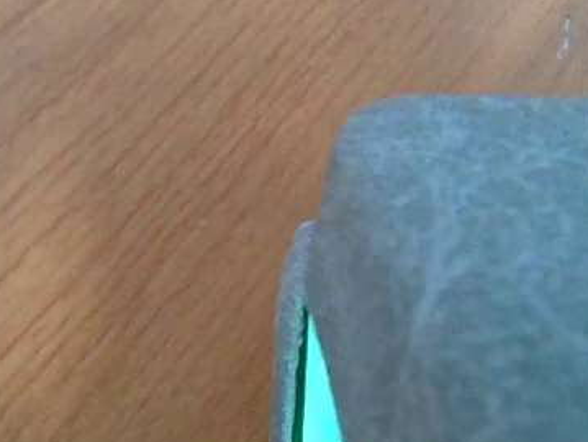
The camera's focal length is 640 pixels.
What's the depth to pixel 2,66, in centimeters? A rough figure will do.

9 cm

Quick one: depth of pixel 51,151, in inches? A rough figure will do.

4 in

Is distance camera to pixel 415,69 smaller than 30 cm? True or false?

true

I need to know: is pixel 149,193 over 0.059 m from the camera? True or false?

true

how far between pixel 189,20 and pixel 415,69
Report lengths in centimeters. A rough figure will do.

4 cm

